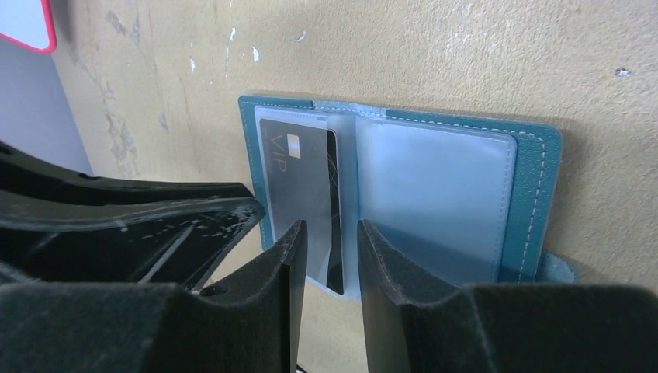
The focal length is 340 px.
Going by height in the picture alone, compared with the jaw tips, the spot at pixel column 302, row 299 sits lower.
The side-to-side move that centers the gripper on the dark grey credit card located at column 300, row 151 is 15 mm left.
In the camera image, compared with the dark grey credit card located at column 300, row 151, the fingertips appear lower.
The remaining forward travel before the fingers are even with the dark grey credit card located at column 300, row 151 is 35 mm.
